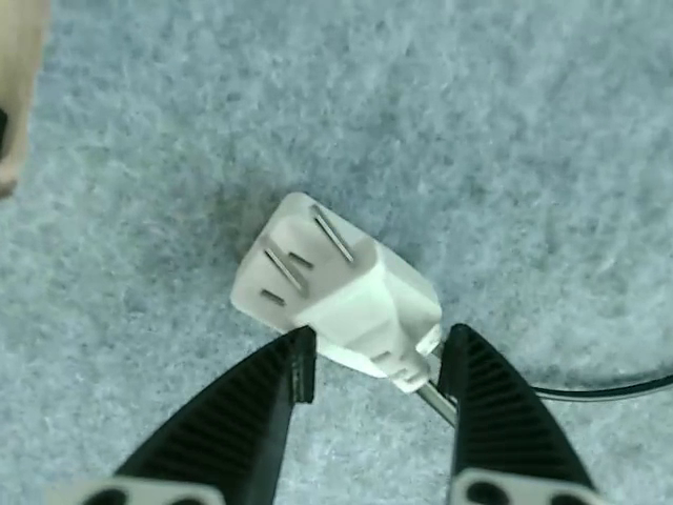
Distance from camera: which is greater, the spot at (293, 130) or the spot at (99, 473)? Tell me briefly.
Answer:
The spot at (99, 473), by depth.
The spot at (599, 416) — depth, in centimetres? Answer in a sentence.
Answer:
It's roughly 15.8 cm from the lens.
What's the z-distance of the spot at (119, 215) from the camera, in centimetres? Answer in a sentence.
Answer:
The camera is 12.5 cm from the spot at (119, 215).
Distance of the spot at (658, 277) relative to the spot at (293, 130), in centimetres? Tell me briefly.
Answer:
Roughly 11.7 cm in a straight line.
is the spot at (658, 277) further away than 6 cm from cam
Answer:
Yes
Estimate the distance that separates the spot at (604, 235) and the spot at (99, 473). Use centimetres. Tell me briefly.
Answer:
17.2 cm
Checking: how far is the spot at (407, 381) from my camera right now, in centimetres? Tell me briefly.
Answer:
Maybe 13.3 cm.
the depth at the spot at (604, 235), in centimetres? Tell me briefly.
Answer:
Looks like 13.7 cm.
